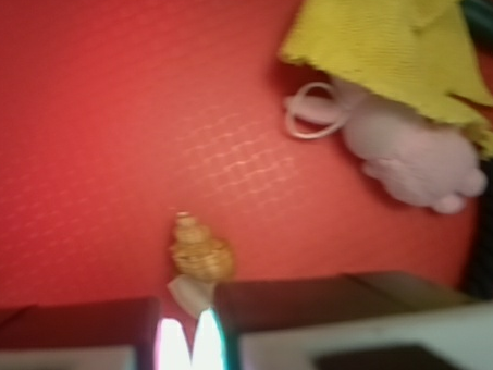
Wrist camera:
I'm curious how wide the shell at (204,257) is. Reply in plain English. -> A gripper closing on the shell at (204,257) needs an opening of about 2.1cm.
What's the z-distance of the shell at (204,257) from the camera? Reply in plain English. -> The z-distance from the camera to the shell at (204,257) is 16.2cm.
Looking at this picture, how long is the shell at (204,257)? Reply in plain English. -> In real life, the shell at (204,257) is about 3.3cm long.
